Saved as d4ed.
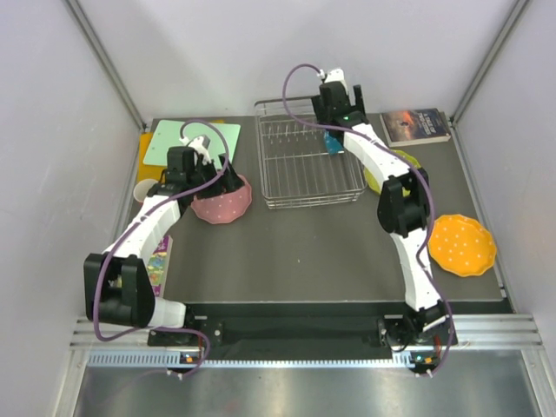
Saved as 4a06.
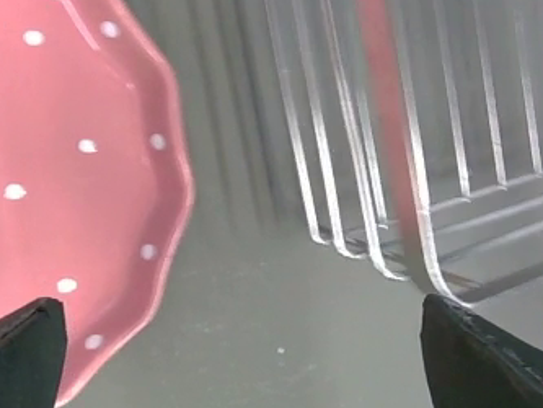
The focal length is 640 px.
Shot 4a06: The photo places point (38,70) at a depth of 25.3cm.
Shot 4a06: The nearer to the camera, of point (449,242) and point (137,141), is point (137,141).
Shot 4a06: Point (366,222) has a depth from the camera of 34.5cm.
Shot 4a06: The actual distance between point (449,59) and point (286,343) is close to 18.5cm.
